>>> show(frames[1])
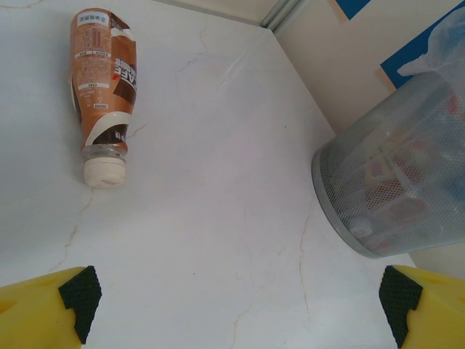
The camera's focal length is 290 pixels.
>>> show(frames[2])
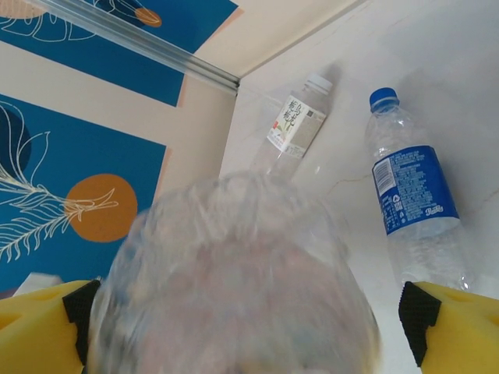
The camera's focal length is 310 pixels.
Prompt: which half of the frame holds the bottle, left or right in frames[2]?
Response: right

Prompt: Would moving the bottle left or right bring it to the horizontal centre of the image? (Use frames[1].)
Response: right

